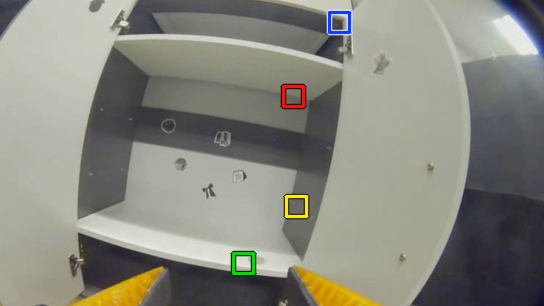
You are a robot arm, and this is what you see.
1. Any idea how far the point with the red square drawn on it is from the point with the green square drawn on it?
51.9 cm.
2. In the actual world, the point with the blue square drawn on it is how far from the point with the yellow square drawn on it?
53.2 cm.
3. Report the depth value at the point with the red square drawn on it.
66.1 cm.
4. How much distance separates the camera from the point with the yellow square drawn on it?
59.1 cm.
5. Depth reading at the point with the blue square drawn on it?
43.1 cm.
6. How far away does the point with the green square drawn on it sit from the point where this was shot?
37.7 cm.
